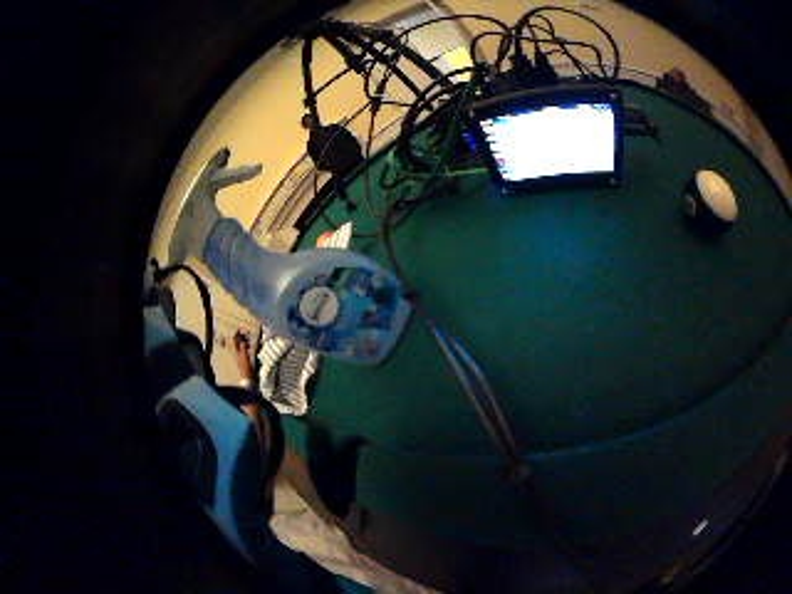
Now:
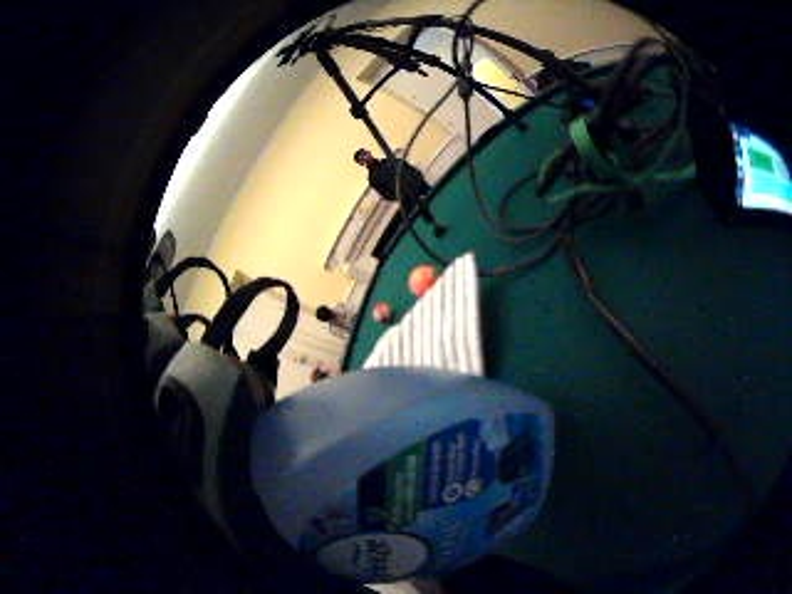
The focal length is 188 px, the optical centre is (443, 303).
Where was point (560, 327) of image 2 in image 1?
[390, 263]
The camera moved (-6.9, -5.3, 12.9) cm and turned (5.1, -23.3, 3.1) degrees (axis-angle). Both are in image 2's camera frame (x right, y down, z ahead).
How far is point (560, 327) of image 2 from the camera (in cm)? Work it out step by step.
Match in image 1: (390, 263)
Lens distortion: too large to triangulate
Depth ≈ 14.2 cm
